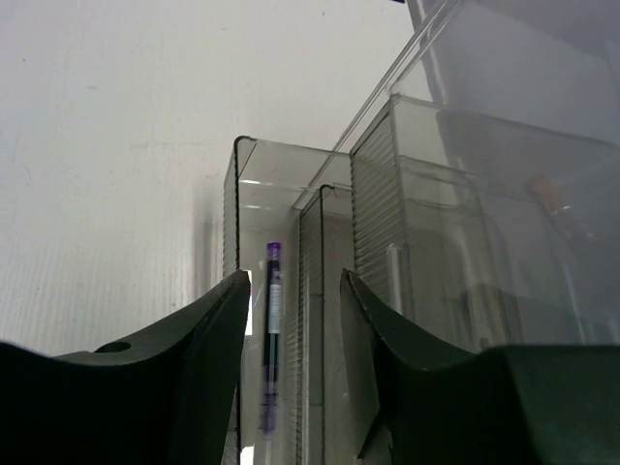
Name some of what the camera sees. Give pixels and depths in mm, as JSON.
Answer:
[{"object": "purple pen", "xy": [269, 330], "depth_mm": 286}]

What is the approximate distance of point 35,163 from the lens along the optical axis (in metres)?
0.276

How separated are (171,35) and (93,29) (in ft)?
0.216

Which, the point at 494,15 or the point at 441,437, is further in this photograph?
the point at 494,15

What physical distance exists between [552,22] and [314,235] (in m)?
0.294

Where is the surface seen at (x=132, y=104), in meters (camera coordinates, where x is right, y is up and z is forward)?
(-0.151, 0.113, 0.318)

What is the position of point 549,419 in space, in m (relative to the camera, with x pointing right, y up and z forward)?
(0.019, -0.015, 0.030)

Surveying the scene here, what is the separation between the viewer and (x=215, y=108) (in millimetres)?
344

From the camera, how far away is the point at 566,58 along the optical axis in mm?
327

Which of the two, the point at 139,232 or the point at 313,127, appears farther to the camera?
the point at 313,127

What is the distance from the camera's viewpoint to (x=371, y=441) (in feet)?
0.268

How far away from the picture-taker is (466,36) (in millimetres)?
444

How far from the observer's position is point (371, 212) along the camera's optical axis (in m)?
0.204

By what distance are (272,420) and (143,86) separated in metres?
0.294

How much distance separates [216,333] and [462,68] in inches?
18.22

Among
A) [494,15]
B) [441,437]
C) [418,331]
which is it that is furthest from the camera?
[494,15]

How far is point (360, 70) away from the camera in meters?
0.426

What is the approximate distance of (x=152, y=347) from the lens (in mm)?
76
